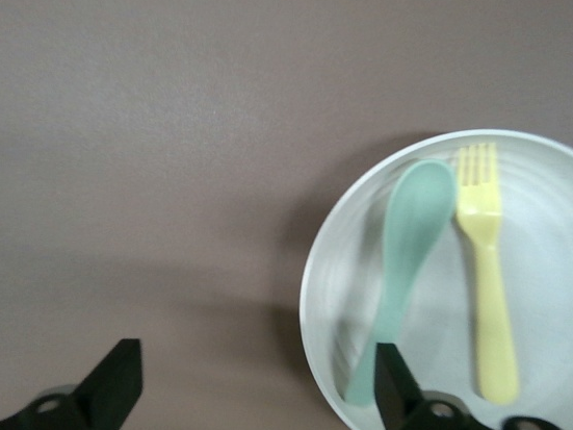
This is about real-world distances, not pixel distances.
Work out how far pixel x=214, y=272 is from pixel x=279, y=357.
0.068 meters

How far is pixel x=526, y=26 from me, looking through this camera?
0.234 meters

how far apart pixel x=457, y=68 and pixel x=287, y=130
0.106 meters

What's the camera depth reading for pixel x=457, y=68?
0.236 meters

